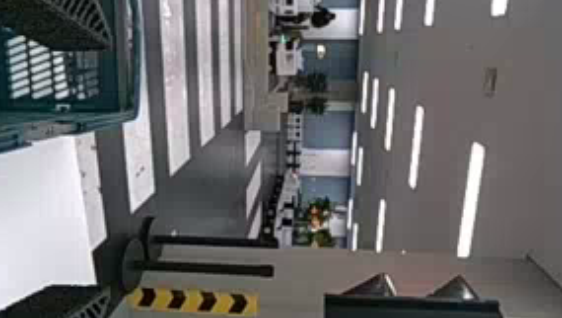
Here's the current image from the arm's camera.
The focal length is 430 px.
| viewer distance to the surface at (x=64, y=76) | 45 centimeters. |
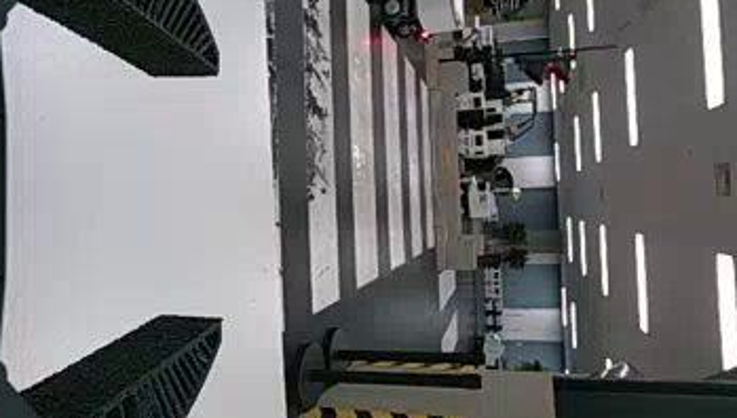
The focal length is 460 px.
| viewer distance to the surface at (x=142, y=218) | 41 centimeters. |
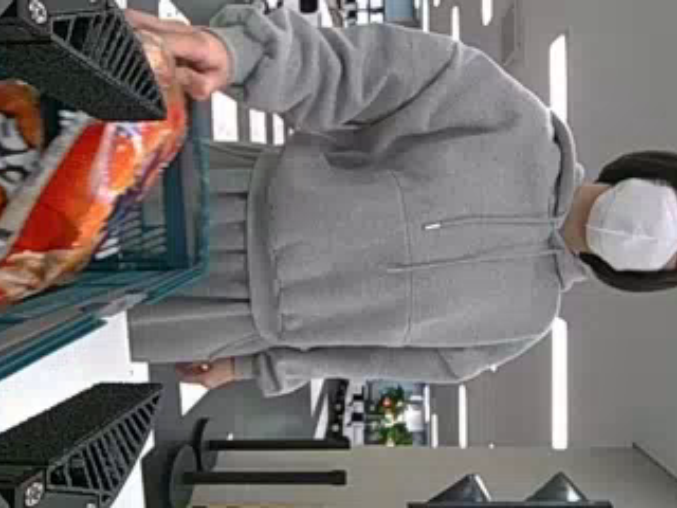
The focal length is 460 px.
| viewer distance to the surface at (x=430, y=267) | 71 centimeters. |
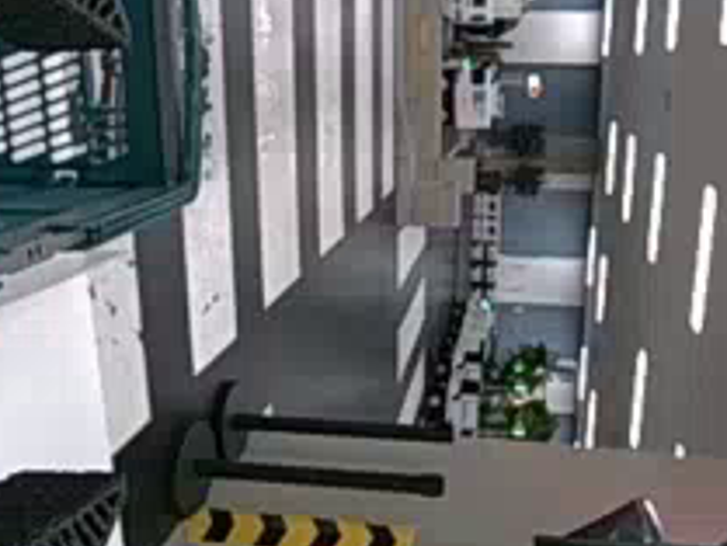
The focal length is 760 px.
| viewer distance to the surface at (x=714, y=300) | 576 centimeters. |
